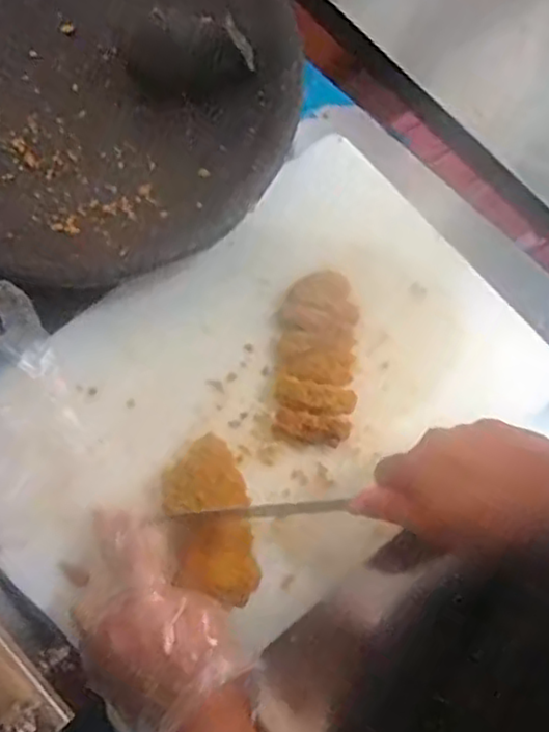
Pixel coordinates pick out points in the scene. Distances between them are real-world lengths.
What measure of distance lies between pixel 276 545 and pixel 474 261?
290 millimetres

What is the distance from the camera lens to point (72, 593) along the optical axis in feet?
1.75

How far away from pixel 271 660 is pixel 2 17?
64.0 centimetres

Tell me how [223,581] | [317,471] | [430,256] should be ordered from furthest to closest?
1. [430,256]
2. [317,471]
3. [223,581]

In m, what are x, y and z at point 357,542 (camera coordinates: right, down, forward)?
(0.065, 0.138, 0.567)

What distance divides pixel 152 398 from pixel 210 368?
0.05 metres

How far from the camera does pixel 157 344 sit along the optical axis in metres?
0.60

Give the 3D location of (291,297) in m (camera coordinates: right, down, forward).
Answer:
(0.013, -0.055, 0.604)

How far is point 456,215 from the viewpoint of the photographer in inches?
25.60

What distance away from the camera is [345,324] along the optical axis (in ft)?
1.96

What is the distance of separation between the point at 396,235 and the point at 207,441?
0.24 metres

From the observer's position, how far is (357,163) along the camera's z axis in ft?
2.15

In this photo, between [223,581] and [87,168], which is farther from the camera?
[87,168]

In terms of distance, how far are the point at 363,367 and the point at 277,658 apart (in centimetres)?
33.2

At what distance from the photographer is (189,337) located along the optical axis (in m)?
0.60

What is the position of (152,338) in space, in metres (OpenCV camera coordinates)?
(-0.100, -0.022, 0.601)

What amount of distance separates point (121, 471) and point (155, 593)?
13.9 centimetres

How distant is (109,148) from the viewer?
613mm

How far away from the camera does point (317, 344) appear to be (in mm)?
583

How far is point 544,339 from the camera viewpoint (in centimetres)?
62.2

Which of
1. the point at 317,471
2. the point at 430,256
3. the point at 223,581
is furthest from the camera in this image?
the point at 430,256

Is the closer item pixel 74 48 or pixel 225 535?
pixel 225 535

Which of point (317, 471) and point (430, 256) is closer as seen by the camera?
point (317, 471)
